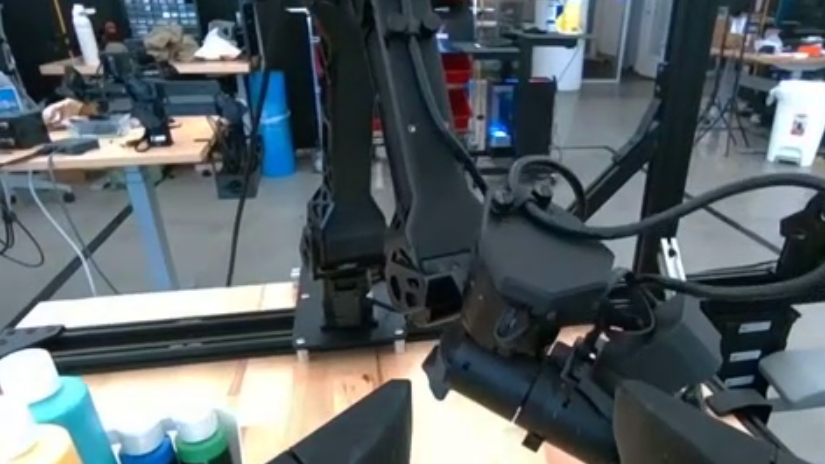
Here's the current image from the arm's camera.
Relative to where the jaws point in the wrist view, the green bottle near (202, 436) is 0.15 meters down.
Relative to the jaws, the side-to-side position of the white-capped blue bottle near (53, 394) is 0.26 meters to the left.
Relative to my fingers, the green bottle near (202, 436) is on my left.
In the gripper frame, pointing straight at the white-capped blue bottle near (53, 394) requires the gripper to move down.
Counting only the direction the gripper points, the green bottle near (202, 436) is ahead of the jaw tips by 0.23 meters.
